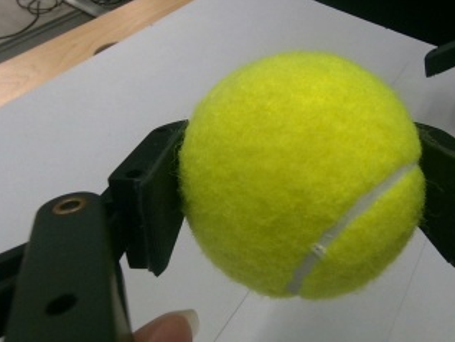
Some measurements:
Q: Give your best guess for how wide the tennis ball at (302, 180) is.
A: about 6.6 centimetres
